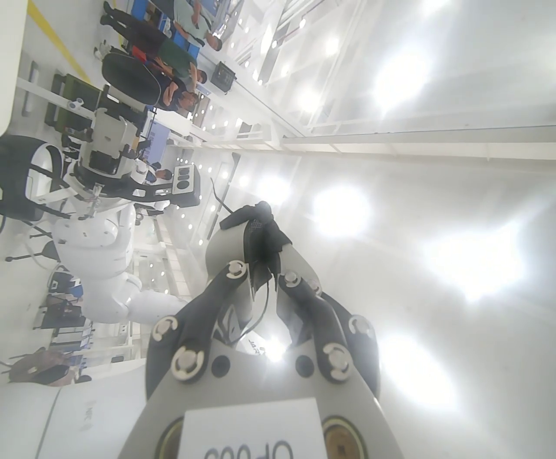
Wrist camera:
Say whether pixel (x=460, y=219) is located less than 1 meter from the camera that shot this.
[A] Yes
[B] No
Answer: [B] No
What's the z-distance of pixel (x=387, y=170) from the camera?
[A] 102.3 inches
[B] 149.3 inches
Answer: [A] 102.3 inches
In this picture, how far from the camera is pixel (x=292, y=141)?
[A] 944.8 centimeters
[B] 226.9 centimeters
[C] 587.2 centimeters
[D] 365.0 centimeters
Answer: [D] 365.0 centimeters
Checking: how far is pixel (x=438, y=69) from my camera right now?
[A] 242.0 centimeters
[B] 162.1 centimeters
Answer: [A] 242.0 centimeters
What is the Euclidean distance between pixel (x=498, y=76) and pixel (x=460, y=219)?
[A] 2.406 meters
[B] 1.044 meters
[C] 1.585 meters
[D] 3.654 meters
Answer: [C] 1.585 meters
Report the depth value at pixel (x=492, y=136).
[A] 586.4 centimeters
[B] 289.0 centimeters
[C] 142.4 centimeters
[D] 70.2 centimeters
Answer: [C] 142.4 centimeters
